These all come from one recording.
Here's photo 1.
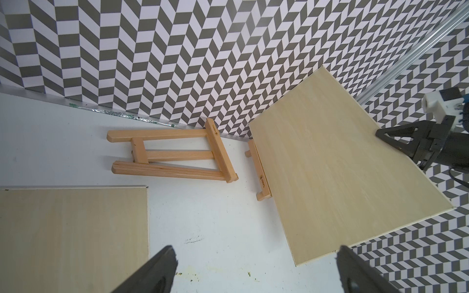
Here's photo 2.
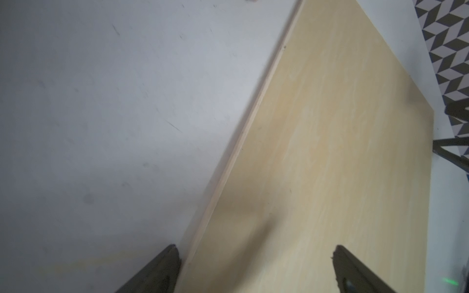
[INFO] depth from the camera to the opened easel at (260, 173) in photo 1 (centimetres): 53.0
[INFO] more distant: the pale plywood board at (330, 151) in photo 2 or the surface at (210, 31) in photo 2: pale plywood board at (330, 151) in photo 2
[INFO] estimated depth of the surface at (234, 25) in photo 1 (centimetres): 34.6
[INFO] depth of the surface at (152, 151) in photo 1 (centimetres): 39.8
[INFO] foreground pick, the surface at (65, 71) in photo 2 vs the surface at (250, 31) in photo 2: surface at (65, 71) in photo 2
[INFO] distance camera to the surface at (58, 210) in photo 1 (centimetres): 25.3
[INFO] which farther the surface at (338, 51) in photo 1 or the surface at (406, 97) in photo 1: surface at (406, 97) in photo 1
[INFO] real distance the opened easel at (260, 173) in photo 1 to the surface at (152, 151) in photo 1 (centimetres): 31.5
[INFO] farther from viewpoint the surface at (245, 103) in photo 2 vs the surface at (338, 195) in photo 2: surface at (338, 195) in photo 2
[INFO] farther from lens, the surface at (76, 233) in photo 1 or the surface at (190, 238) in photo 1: surface at (190, 238) in photo 1
